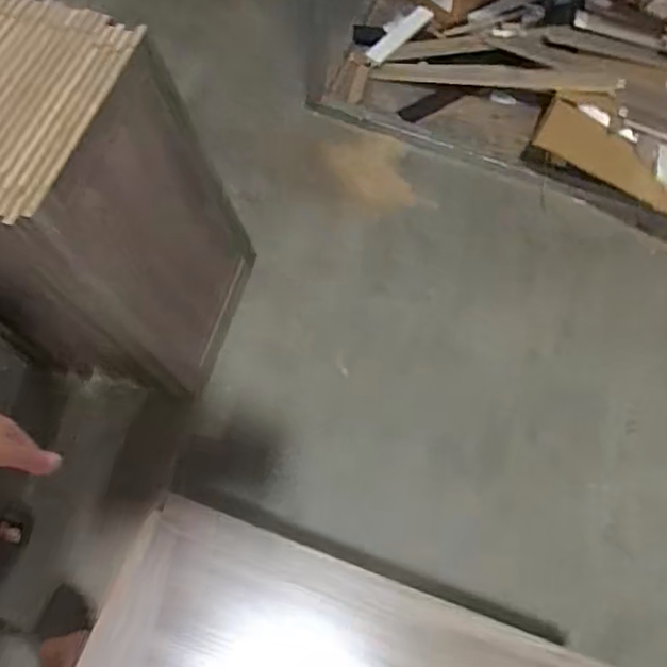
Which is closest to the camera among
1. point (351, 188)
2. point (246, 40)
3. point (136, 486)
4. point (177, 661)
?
point (177, 661)

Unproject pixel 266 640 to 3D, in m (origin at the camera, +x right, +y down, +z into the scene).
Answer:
(-0.090, 0.404, 0.912)

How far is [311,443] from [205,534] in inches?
22.51

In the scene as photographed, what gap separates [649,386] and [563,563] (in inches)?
17.38

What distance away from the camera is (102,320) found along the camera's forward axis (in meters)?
1.06

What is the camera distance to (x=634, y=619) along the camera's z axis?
1366 millimetres

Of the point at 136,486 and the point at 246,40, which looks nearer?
the point at 136,486

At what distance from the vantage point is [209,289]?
140.6 cm

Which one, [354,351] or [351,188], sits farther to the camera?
[351,188]

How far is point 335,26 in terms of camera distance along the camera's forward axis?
197.5 cm

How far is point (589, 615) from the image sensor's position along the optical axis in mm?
1354

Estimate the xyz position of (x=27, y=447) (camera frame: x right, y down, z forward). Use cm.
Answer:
(-29.9, 10.8, 64.7)

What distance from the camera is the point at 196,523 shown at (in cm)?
94.7

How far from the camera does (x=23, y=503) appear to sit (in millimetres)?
1311

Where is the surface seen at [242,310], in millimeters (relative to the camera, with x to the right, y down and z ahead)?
(-218, -61, 1560)

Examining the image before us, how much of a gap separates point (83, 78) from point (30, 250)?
0.903ft

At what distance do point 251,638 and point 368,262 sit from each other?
97.1cm

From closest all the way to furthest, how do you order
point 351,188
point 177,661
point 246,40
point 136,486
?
point 177,661, point 136,486, point 351,188, point 246,40

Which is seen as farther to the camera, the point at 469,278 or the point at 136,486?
the point at 469,278

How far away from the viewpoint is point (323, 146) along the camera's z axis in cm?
180.7

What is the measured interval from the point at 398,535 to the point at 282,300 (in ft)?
1.92

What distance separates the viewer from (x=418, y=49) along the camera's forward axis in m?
1.92

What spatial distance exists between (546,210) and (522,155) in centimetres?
17.2
